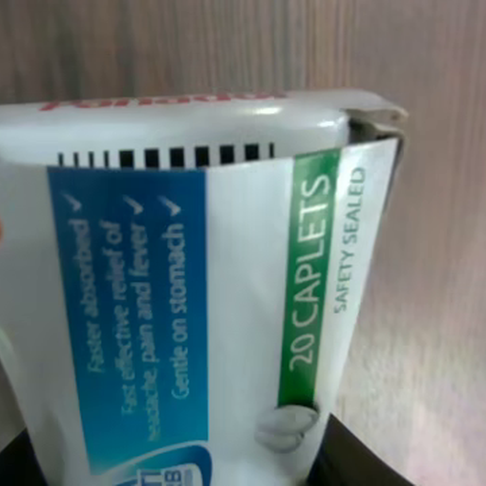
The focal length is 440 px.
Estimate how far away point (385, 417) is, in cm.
13.3
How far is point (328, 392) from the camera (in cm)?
6.0
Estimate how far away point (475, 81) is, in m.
0.104
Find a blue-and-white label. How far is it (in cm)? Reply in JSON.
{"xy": [128, 213], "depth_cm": 4.6}
